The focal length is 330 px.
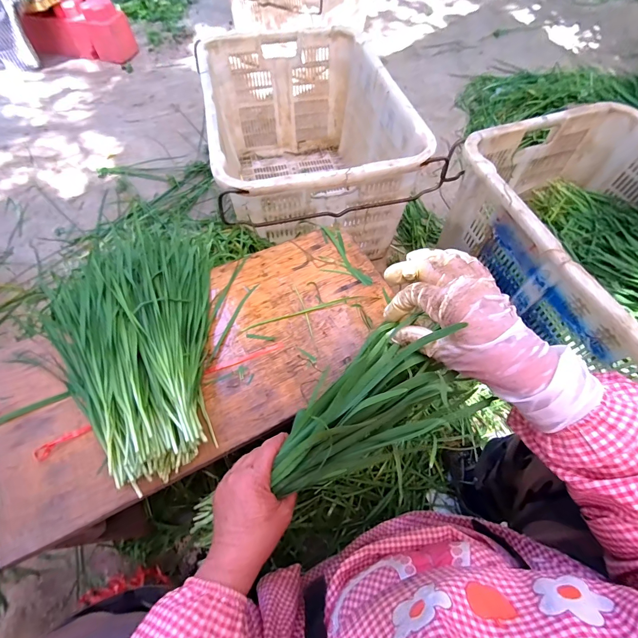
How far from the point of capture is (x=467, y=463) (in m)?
0.62

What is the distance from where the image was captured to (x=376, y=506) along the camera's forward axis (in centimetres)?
63.3

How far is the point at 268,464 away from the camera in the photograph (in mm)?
339

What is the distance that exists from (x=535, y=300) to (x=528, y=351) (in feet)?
1.50

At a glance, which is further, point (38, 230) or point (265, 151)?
point (265, 151)

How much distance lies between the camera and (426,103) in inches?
53.23

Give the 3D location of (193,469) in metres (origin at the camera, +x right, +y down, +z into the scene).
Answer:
(-0.160, 0.192, 0.425)

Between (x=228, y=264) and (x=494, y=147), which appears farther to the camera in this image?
(x=494, y=147)

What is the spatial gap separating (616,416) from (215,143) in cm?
73.9

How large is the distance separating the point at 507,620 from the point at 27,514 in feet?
1.65

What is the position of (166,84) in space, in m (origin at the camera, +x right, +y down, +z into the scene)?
(-0.609, -0.939, 1.331)

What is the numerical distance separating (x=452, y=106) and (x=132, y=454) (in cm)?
152.4

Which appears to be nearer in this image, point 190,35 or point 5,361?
point 5,361

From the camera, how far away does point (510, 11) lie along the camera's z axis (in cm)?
159.9

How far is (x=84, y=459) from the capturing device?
0.42 meters

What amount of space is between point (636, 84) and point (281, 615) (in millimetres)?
1373

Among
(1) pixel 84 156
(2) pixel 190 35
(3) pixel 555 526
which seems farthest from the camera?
(2) pixel 190 35

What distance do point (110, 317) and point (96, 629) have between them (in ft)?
1.10

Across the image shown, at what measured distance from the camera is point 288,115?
1.09m

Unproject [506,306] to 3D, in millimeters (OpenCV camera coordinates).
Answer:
(154, -11, 273)

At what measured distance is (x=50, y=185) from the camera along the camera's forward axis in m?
1.05

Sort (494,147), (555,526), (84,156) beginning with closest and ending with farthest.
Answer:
(555,526) → (494,147) → (84,156)

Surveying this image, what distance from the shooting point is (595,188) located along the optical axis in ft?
2.74
